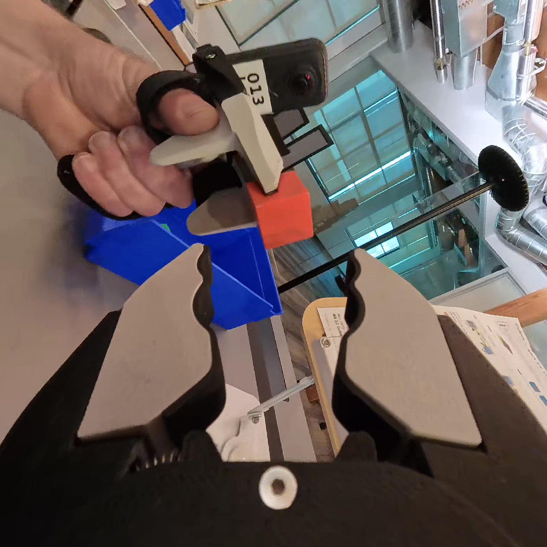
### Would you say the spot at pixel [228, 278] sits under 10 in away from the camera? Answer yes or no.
No

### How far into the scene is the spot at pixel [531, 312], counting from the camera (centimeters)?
231 cm

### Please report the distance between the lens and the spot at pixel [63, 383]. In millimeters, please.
72 mm

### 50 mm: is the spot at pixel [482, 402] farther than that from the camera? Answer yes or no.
Yes

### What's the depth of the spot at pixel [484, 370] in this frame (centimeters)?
7 cm

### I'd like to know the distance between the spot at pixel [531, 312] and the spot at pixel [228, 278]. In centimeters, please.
277 cm

